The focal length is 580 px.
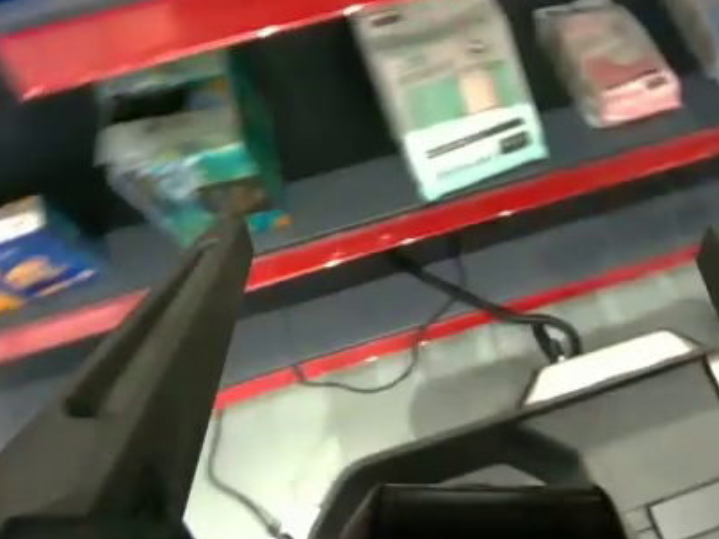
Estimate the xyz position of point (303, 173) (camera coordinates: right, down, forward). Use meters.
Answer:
(-0.071, -0.127, 0.791)

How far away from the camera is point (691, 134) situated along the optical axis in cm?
74.6

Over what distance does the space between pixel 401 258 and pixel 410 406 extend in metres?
0.295

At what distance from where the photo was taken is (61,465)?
76 millimetres

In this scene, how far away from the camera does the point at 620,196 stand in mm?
1118

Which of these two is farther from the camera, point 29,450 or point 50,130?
point 50,130

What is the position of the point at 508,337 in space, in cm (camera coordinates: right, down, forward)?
(30.6, 13.9, 116.5)

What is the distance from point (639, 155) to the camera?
0.747 metres

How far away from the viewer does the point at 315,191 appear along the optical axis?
778 mm

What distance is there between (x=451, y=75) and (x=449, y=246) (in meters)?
0.469

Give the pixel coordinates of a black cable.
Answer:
(479, 310)

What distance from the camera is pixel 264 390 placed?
1122mm

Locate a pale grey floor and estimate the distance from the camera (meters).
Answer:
(333, 424), 1.163 meters

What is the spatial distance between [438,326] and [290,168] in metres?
0.450

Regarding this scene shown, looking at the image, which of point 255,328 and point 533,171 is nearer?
point 533,171

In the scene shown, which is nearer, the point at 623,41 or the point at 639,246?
the point at 623,41

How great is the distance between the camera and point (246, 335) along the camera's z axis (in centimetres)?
112.2

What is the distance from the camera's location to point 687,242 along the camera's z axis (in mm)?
1080

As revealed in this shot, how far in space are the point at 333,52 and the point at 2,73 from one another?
500mm
